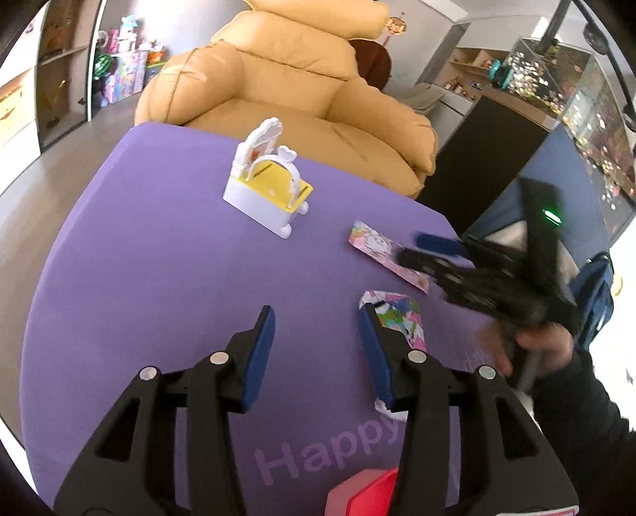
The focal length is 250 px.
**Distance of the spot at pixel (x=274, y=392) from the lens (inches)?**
around 5.2 in

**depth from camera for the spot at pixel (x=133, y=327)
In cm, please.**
around 11.3 cm

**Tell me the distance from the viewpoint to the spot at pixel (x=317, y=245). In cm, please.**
around 22.7 cm

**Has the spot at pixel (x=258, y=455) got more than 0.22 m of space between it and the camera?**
no

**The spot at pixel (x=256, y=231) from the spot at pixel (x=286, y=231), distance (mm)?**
around 25 mm

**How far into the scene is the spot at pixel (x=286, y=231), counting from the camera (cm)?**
around 21.0 cm

